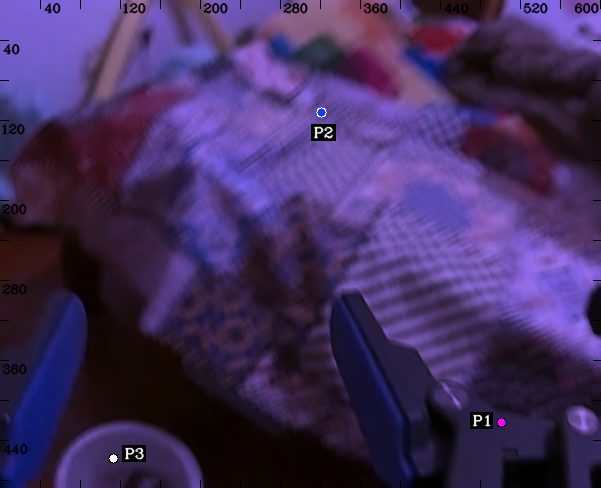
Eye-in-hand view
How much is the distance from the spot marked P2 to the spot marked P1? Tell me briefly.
About 73.6 centimeters.
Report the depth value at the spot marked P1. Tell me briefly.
Around 8.8 centimeters.
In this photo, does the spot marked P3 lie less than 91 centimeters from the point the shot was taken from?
Yes
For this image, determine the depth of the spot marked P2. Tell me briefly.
I'd say 77.8 centimeters.
